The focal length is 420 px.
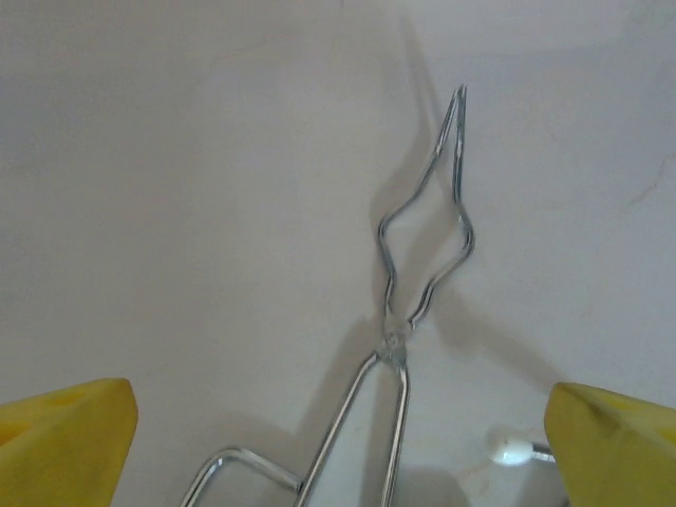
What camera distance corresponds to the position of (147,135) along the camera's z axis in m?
0.236

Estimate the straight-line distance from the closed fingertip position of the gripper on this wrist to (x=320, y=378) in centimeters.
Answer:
7.0

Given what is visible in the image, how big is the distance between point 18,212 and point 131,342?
10.5 centimetres

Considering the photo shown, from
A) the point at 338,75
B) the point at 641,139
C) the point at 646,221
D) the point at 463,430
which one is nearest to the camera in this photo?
the point at 463,430

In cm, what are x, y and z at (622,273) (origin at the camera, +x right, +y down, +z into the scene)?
(12.4, 0.8, 17.7)

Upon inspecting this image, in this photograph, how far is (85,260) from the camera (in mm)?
195

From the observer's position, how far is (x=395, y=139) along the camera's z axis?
224 mm

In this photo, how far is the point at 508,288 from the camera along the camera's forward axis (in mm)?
176

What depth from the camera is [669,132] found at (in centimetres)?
21.7

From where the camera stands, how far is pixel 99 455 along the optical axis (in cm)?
8.3

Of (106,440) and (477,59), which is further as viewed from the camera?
(477,59)

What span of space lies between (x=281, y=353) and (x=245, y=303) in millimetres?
28

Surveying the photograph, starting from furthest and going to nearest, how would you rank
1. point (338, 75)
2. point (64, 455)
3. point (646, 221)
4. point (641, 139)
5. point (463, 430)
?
point (338, 75) > point (641, 139) > point (646, 221) > point (463, 430) > point (64, 455)

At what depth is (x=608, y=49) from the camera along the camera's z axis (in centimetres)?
25.4

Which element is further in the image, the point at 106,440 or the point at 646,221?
the point at 646,221

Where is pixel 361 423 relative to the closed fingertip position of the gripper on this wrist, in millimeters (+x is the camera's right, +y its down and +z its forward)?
(8, 28, 57)

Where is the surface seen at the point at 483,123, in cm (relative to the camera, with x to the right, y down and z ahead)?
(8.1, -7.2, 22.7)

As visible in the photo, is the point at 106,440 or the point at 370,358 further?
the point at 370,358

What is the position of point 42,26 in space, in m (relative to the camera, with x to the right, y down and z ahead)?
(-0.213, -0.164, 0.299)

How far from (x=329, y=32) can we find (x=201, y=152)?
127 millimetres

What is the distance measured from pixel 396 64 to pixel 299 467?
8.97 inches

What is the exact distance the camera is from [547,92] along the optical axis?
237 millimetres

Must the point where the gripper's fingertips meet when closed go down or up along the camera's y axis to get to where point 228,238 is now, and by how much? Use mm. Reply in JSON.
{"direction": "up", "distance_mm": 41}

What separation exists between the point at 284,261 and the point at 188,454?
85mm

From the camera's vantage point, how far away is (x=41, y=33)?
295mm

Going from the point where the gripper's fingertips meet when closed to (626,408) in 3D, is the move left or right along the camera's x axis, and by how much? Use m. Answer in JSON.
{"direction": "right", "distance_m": 0.054}

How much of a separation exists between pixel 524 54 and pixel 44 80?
12.07 inches
